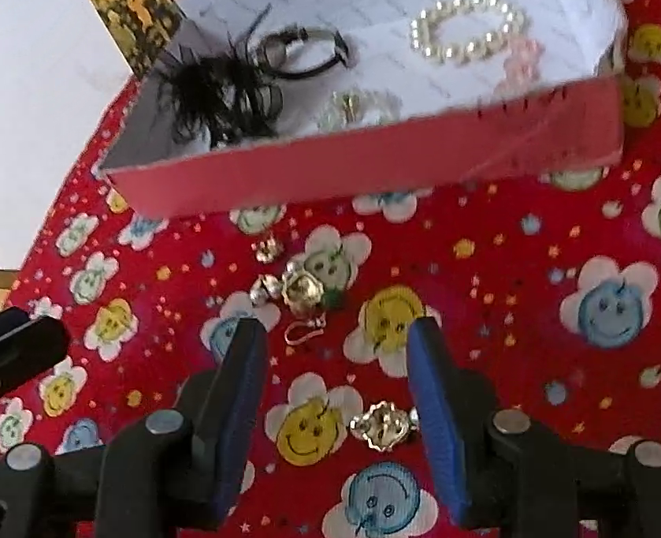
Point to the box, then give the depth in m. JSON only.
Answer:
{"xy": [373, 167], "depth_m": 0.208}

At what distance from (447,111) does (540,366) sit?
10.1cm

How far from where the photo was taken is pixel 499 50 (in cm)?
24.6

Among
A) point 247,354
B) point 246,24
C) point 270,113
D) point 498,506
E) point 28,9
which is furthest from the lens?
point 28,9

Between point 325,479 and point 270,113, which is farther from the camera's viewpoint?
point 270,113

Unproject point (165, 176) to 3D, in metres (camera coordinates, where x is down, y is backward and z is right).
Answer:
(-0.047, -0.239, -0.086)

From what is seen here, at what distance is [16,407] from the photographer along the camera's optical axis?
0.824 ft

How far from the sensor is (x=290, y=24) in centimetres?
32.6

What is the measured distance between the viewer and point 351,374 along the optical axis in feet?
0.617

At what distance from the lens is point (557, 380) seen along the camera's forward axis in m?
0.155

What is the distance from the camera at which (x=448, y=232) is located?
0.204m

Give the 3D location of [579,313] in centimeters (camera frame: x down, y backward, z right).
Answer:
(1.9, -16.2, 9.2)

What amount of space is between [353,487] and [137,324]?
148 mm

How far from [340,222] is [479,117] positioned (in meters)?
0.085

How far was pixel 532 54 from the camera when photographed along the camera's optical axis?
0.766 ft

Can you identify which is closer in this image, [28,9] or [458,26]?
[458,26]

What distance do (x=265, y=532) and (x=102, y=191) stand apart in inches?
10.81

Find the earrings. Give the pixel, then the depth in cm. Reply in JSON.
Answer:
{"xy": [298, 289], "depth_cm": 21.5}

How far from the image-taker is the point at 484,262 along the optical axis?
0.190 m
